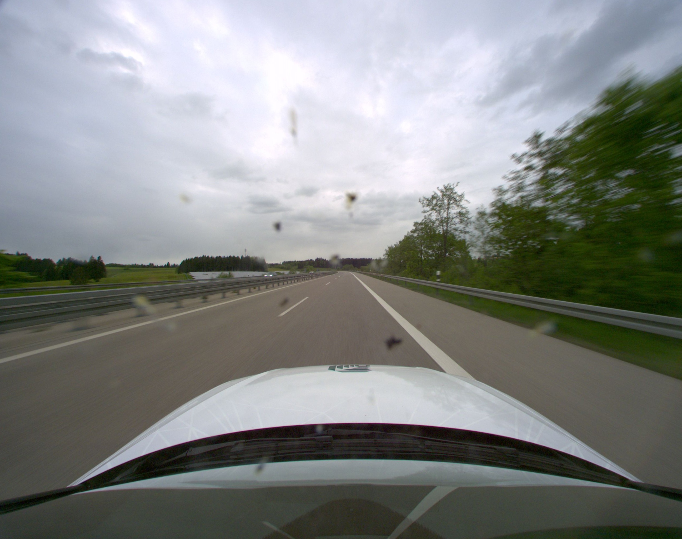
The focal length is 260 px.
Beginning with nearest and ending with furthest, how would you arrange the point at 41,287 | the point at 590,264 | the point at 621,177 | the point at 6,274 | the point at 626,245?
the point at 621,177
the point at 626,245
the point at 590,264
the point at 41,287
the point at 6,274

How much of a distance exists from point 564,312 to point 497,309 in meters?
3.66

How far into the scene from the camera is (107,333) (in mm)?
6393

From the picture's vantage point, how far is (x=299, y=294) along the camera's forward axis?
16.5m

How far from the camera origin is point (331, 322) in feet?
24.4

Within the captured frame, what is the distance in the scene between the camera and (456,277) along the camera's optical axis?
72.8 feet

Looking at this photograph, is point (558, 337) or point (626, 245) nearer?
point (558, 337)

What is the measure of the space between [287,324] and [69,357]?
13.9ft

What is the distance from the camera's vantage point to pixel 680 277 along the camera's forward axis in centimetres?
626

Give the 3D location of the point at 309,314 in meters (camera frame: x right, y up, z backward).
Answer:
(-1.26, -1.59, -8.79)

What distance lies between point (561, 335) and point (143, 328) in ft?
34.5

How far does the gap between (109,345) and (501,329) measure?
8.88 m

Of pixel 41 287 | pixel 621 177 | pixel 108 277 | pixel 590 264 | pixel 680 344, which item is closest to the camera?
pixel 680 344

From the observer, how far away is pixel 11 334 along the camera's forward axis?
6741mm

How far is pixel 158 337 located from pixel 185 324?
4.52ft

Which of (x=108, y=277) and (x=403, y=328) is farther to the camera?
(x=108, y=277)

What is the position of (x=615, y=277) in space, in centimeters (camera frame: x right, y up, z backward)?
(1075, -36, -1018)

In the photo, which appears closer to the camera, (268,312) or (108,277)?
(268,312)

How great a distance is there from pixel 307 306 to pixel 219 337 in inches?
203

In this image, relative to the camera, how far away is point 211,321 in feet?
25.4

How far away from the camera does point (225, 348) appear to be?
16.7ft

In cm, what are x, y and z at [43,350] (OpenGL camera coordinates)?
(-599, -160, -506)

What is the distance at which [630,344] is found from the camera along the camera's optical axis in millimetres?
5046
